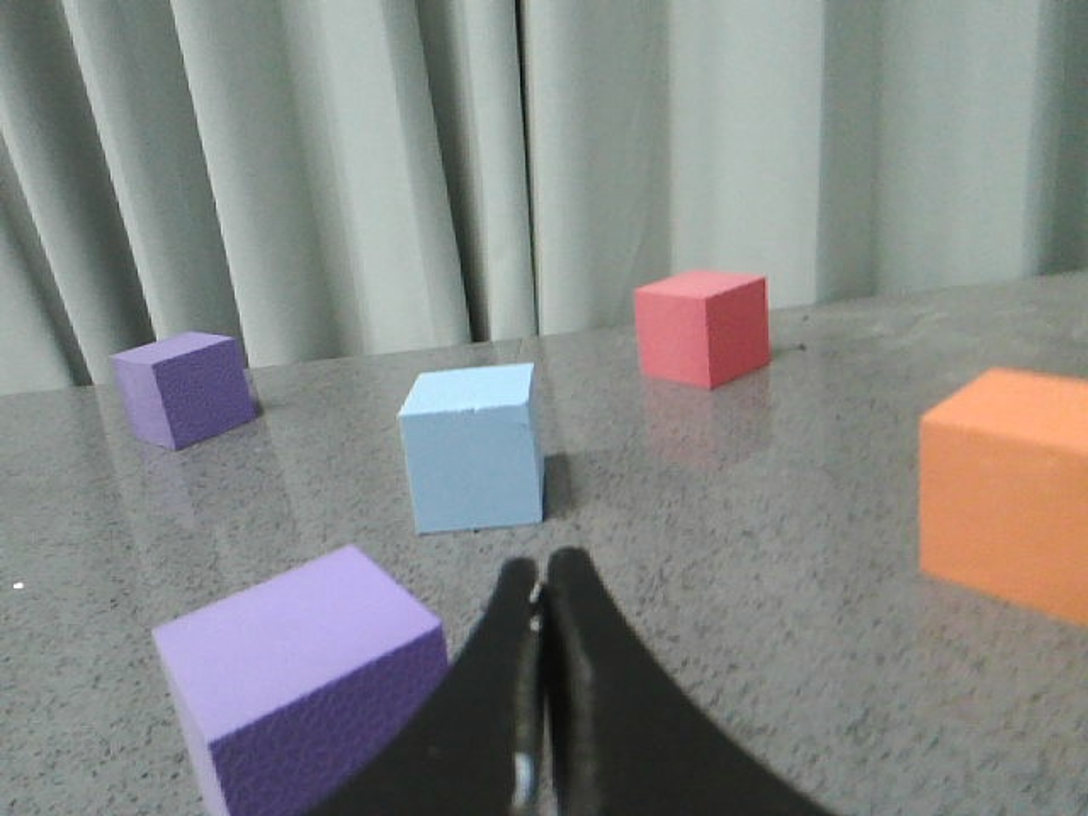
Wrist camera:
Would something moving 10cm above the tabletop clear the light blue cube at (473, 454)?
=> Yep.
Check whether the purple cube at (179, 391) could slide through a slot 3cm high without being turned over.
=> Nope.
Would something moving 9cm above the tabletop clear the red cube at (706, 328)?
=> Yep.
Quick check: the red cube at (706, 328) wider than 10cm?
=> Nope.
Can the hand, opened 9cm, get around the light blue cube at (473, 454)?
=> Yep.
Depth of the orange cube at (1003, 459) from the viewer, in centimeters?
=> 28.0cm.
